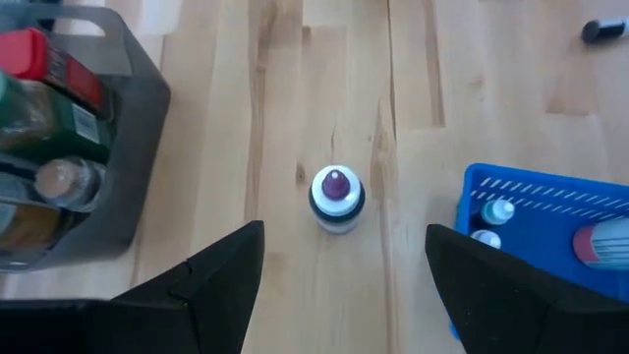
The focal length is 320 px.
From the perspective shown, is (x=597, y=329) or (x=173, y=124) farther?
(x=173, y=124)

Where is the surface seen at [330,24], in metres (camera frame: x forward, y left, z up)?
(0.319, -0.013, 0.157)

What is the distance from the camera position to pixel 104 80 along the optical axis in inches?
12.04

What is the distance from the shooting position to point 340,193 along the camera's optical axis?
170 mm

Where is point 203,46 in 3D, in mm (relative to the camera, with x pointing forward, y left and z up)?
(323, 116, 136)

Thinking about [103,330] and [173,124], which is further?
[173,124]

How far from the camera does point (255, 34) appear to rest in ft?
1.056

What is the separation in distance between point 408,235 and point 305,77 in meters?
0.174

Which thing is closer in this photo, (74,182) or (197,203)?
(74,182)

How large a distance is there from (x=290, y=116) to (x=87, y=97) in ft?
0.574

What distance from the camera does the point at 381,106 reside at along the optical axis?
0.957 ft

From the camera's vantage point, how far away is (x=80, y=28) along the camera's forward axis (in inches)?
13.43

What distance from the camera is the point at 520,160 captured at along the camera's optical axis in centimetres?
26.9

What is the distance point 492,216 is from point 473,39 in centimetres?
18.1

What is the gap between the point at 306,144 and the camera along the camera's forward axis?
11.34 inches

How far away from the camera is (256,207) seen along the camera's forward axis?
277 millimetres

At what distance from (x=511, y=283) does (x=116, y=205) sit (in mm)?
269

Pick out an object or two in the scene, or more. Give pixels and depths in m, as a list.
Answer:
- grey bin (138,128): 0.265 m
